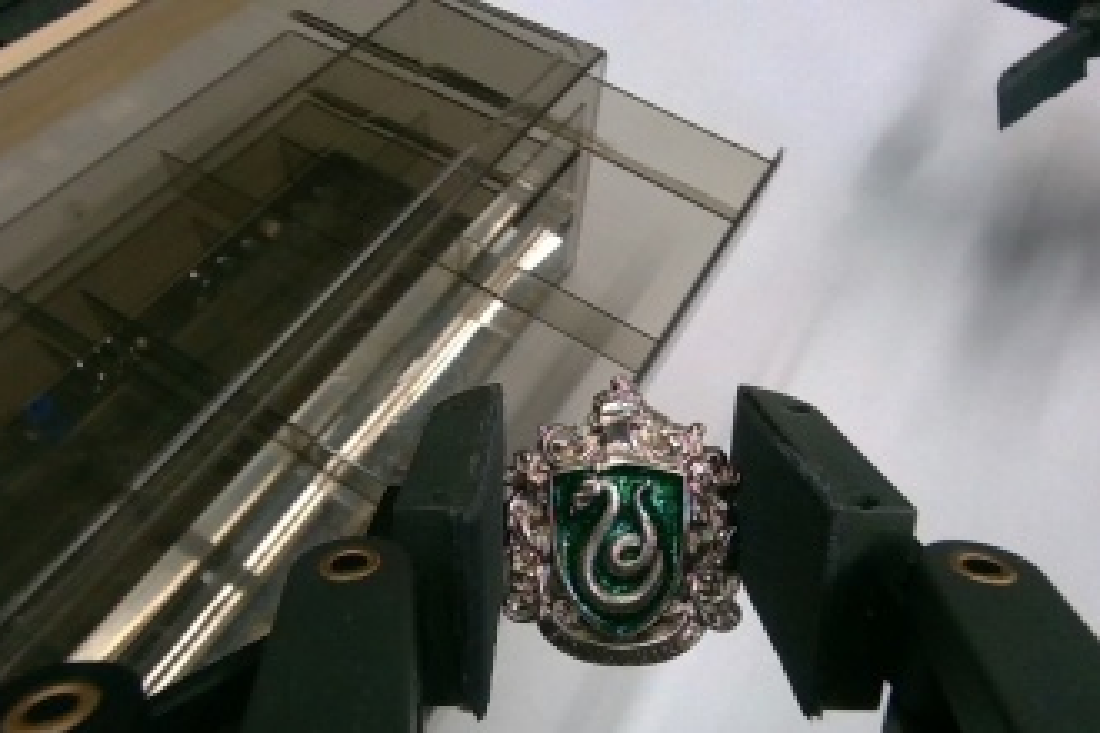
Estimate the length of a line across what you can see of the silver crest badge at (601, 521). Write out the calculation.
True span ~ 2.6 cm
Edges: (508, 521), (728, 521)
Apparent span = 728 - 508 = 220 px
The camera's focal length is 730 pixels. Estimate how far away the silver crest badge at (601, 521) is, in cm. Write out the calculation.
Distance from the camera = focal length * true span / apparent span = 730 * 2.6 / 220 = 8.6 cm
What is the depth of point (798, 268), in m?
0.334
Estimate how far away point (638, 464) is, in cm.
8.3
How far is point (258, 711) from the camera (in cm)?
5.2
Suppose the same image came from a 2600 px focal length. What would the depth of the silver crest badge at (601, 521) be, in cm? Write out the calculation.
Distance from the camera = focal length * true span / apparent span = 2600 * 2.6 / 220 = 30.7 cm
